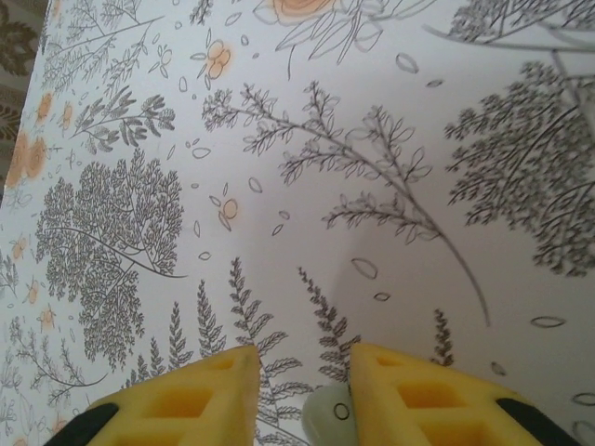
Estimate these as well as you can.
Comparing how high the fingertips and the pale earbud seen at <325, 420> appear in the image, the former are higher.
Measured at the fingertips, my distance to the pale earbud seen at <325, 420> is 1.8 cm.
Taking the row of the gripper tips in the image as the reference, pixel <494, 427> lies below it.
